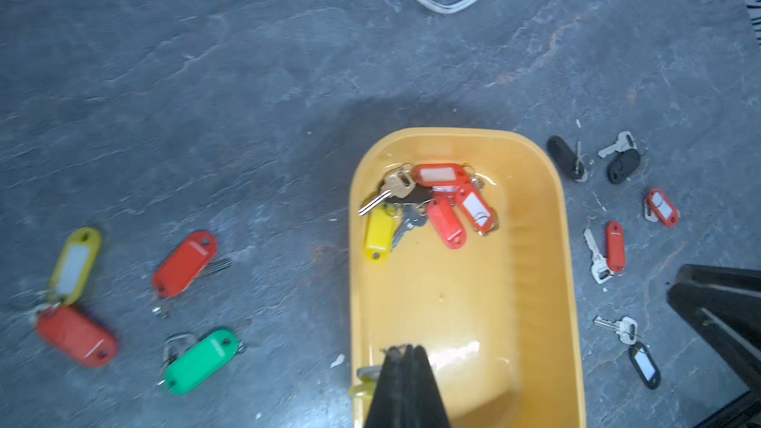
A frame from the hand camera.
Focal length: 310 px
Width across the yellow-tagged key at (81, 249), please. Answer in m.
approx. 0.022 m

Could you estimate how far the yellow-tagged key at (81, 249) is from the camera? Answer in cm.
approx. 20.7 cm

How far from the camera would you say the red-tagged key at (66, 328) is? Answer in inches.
approx. 7.8 in

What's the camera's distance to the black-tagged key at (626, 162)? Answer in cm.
approx. 34.0 cm

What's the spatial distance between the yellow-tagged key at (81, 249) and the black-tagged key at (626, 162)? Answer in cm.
approx. 49.0 cm

